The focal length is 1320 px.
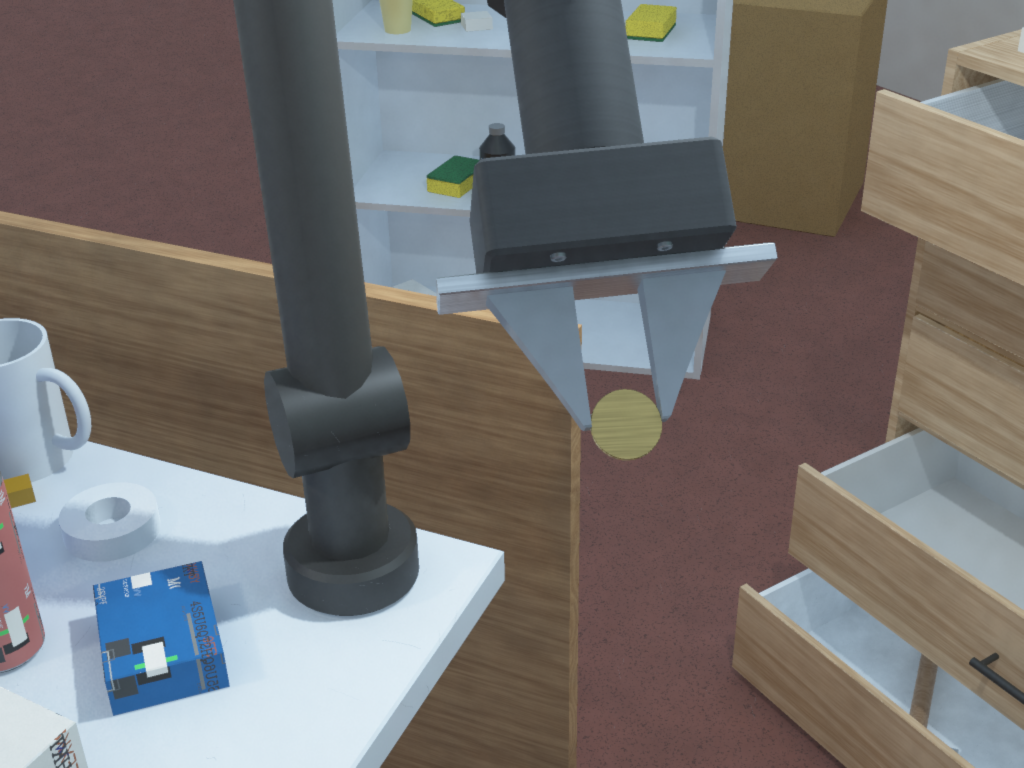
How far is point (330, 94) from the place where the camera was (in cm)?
73.1

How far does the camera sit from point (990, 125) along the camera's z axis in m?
1.627

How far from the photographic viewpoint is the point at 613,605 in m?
2.001

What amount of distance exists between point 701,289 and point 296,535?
0.523 metres

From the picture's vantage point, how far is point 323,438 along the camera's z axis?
803mm

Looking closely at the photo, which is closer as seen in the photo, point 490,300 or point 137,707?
point 490,300

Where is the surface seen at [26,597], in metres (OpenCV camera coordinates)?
(-0.304, 0.133, 0.824)

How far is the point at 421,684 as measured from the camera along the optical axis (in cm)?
83.6

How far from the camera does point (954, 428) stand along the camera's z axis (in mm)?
1731

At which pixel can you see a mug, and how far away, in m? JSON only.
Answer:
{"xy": [35, 404], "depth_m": 0.984}

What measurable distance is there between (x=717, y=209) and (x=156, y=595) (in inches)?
22.05

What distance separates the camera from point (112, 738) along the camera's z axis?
0.786m

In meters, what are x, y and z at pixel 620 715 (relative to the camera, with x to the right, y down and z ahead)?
(0.149, 0.455, 1.810)

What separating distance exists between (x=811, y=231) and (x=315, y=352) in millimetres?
2458

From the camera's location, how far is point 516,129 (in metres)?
2.637

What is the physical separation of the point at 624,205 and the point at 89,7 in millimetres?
4843

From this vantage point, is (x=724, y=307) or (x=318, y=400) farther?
(x=724, y=307)

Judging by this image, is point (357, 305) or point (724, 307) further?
point (724, 307)
